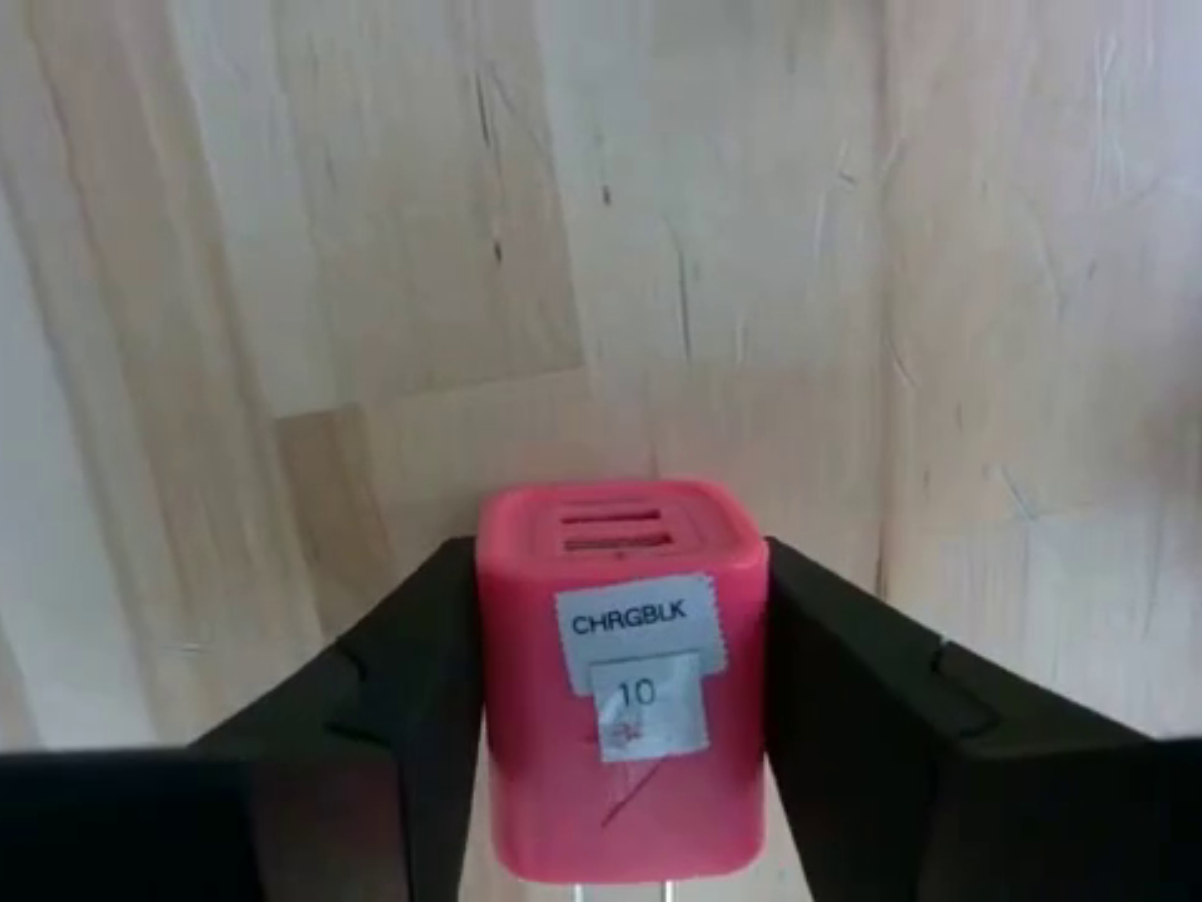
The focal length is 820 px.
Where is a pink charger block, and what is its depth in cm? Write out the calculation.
Location: (622, 565)
Edges: (487, 688), (763, 676)
Size in the image = sqrt((763 - 487)^2 + (688 - 676)^2) = 276 px
True size ≈ 3.0 cm
Distance from the camera = focal length * true size / size in the image = 820 * 3.0 / 276 = 8.9 cm
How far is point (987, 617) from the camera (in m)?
0.124
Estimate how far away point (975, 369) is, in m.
0.115
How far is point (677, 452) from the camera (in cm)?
11.5
